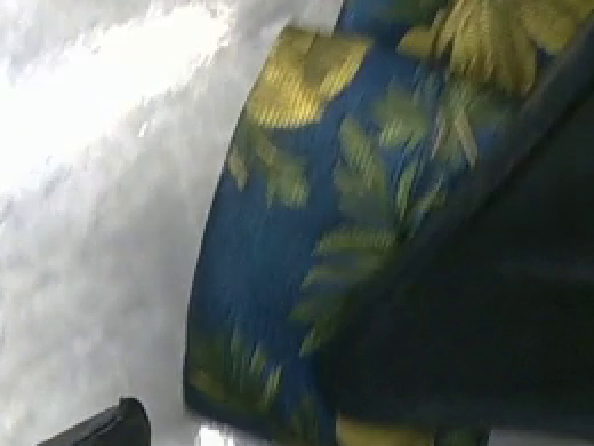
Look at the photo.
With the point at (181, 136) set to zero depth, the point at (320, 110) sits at -4 cm.
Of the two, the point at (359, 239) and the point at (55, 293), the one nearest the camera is the point at (359, 239).
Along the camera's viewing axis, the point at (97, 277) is 17 cm out.
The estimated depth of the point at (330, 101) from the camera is 13 cm.
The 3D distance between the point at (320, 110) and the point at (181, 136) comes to 4 cm.
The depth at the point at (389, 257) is 13 cm.
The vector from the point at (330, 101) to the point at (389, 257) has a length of 2 cm.
